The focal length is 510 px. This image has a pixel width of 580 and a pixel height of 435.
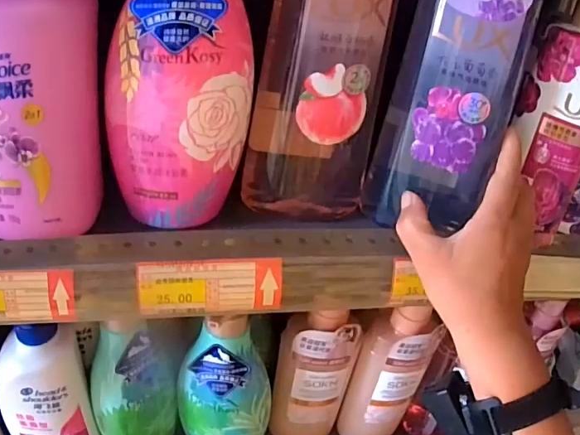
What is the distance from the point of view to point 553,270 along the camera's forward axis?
401 mm

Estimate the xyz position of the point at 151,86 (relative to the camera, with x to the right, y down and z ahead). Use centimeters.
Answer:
(-7.8, -7.6, 27.4)

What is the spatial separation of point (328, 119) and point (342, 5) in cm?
7.5

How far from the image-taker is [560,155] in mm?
343

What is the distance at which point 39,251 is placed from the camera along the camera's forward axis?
90.7 cm

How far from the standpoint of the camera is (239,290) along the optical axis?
0.327 m

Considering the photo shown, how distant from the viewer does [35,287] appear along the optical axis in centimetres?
29.3

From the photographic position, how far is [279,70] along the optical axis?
12.47 inches

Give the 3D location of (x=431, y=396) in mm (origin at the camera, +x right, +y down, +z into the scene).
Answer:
(105, 131, 347)

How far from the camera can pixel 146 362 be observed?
1.338 ft

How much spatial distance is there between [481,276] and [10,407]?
392 millimetres

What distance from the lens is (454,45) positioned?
0.290 meters

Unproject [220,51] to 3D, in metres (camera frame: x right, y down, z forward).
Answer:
(-0.040, -0.094, 0.275)

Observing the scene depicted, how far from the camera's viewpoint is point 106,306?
1.250ft

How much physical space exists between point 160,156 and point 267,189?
0.094m

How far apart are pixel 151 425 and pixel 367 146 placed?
32.8 centimetres
